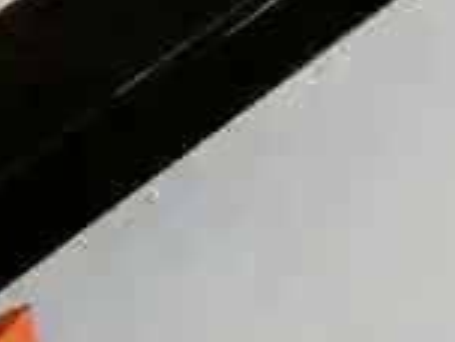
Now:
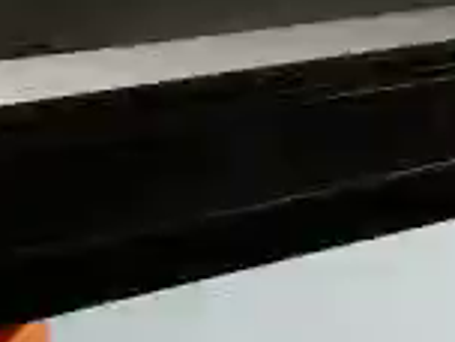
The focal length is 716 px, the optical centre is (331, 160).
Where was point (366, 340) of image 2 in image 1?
[349, 277]
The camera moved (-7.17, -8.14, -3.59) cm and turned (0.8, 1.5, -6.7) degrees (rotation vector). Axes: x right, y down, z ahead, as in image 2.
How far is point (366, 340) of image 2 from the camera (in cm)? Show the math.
In image 1: (349, 277)
Lens distortion: small
Without the rotation = (349, 277) rotated by (-0.8, -1.5, 6.7) degrees = (316, 287)
Disparity in y = 287 - 340 = -53 px
Pixels from centre = 287 - 160 = 127 px
Depth = (focal length · move down - pixels from centre · move ahead) / disparity = (716 · (-8.14) - 127 · (-3.59)) / (-53) = (-5828.24 - (-455.93)) / (-53) = -5372.31 / (-53) = 101.4 cm
